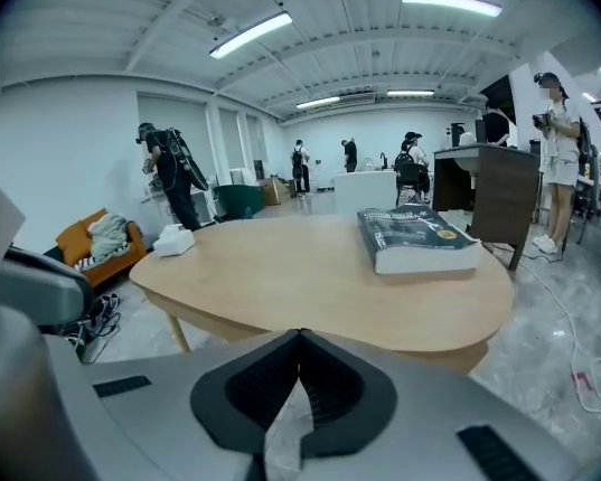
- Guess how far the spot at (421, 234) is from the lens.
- 25.3 cm.
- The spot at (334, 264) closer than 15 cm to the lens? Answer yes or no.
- No.
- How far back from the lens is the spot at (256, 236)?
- 49.3 cm.
